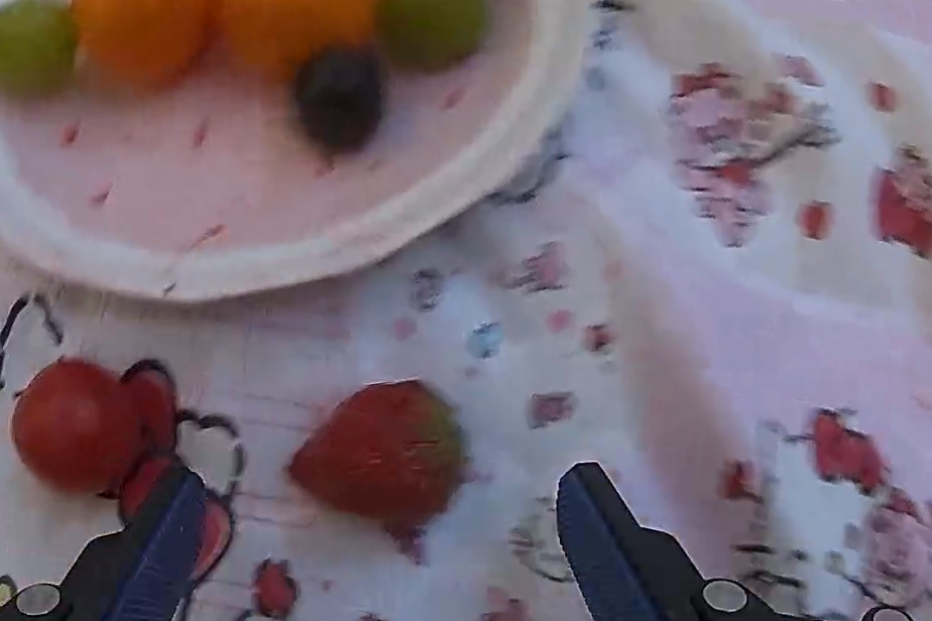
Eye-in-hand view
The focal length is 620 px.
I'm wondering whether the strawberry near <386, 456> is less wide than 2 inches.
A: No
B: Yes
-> B
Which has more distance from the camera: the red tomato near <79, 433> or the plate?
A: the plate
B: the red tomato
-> A
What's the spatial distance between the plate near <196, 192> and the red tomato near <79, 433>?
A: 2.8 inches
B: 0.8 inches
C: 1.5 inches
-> A
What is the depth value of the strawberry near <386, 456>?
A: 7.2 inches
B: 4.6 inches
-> B
